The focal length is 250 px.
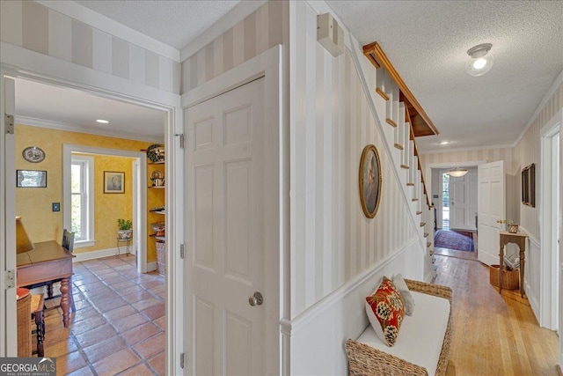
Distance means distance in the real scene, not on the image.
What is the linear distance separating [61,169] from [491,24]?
4996 millimetres

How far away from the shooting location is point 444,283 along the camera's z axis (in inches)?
160

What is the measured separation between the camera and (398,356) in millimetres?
1494

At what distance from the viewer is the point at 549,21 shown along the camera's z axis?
143 centimetres

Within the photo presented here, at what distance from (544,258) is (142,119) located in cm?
503

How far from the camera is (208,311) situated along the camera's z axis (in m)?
1.58

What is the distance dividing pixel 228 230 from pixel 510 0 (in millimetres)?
1872

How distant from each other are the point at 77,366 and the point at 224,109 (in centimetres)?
240

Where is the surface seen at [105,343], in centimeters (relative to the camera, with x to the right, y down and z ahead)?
(-164, 145, 237)

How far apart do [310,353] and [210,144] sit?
125cm

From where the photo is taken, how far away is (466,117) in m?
3.31

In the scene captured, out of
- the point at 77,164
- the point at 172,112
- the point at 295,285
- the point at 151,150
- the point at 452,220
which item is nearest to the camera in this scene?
the point at 295,285

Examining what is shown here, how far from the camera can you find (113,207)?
5.56 m

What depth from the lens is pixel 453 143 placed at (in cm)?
508

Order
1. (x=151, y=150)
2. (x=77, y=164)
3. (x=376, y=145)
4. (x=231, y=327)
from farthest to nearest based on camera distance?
(x=77, y=164)
(x=151, y=150)
(x=376, y=145)
(x=231, y=327)

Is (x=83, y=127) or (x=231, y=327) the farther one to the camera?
(x=83, y=127)

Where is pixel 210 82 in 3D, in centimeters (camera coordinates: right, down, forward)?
(-42, -62, 150)

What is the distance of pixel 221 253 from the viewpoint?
1.48 m

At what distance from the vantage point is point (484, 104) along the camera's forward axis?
111 inches

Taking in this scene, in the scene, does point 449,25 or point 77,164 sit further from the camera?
point 77,164

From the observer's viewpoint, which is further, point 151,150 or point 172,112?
point 151,150

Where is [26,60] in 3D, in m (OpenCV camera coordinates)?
(-1.13, -0.56, 1.12)

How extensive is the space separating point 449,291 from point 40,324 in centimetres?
350
